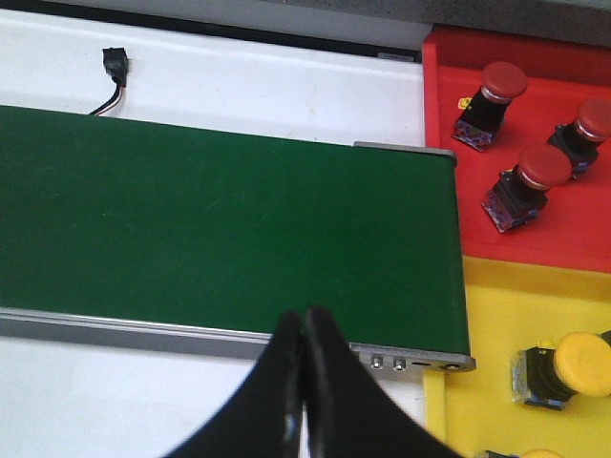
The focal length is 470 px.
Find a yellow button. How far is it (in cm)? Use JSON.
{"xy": [582, 357], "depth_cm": 28.2}
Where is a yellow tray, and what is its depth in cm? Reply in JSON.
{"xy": [522, 305], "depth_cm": 37.2}
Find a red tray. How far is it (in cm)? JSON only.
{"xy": [567, 73], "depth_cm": 48.8}
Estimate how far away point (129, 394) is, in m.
0.325
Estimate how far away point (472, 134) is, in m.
0.434
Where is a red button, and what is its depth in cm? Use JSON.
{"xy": [503, 78], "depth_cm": 38.5}
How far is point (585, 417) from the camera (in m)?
0.334
